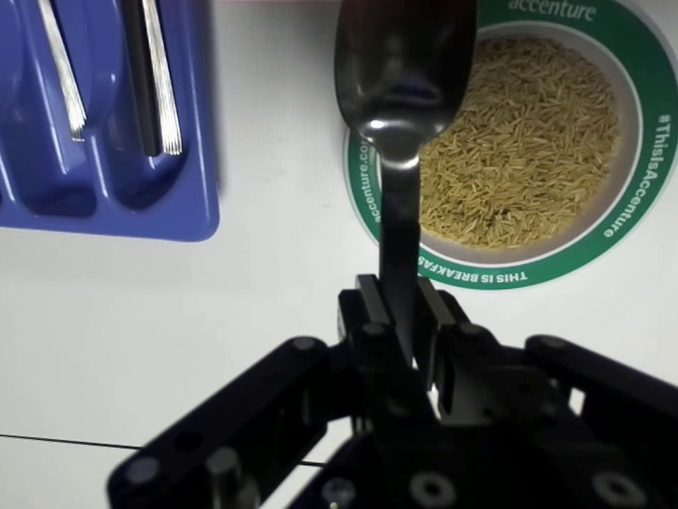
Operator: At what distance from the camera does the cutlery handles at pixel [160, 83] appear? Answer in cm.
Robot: 29.9 cm.
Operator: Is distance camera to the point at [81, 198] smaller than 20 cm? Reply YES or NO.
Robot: NO.
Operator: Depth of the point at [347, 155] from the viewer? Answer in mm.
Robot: 268 mm.
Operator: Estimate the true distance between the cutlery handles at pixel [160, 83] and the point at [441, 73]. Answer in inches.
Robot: 8.3 in.
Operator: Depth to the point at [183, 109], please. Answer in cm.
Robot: 29.1 cm.
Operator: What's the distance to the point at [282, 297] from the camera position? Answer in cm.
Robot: 37.5 cm.
